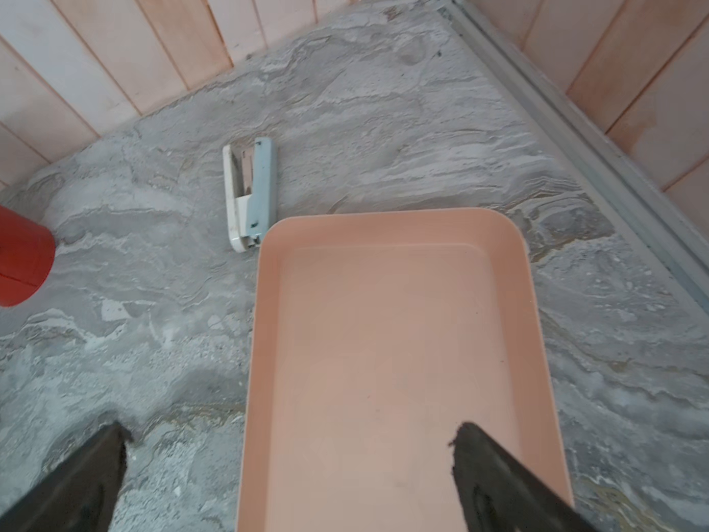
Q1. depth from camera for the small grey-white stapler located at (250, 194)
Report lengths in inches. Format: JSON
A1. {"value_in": 11.8}

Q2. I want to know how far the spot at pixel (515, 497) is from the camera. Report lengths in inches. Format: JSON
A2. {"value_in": 3.1}

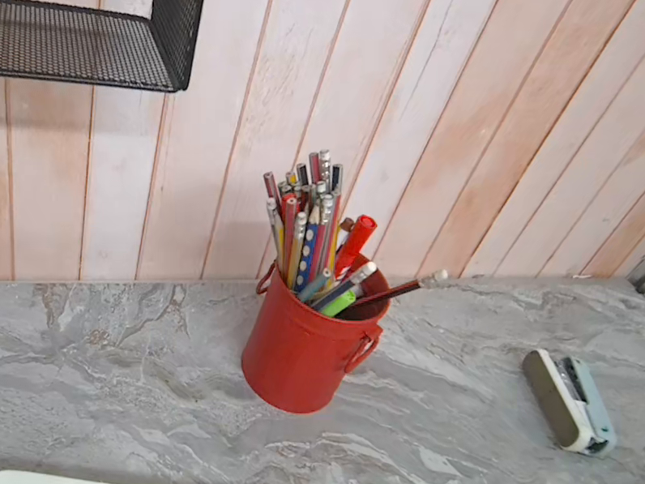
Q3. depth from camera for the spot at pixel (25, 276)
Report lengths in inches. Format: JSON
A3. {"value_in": 20.0}

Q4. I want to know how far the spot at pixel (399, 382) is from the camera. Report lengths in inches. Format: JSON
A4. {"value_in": 22.3}

